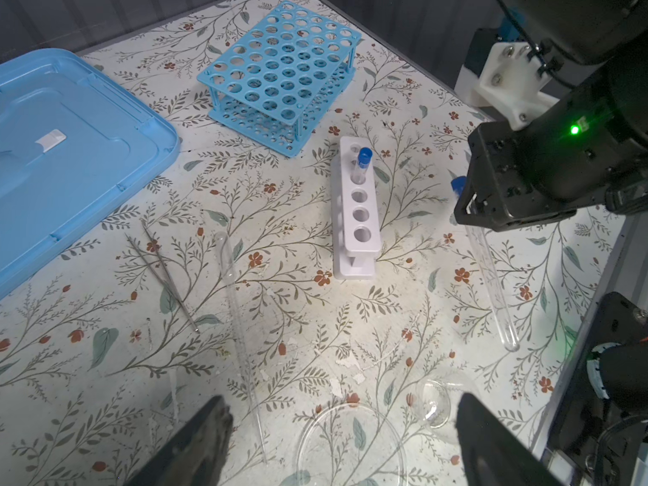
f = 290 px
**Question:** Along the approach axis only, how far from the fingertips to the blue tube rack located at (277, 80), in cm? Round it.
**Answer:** 34 cm

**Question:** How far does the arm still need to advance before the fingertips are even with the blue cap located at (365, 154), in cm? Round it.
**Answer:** 22 cm

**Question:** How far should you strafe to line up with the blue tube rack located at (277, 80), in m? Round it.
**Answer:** 0.07 m to the left

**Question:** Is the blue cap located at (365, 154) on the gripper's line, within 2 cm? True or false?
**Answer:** false

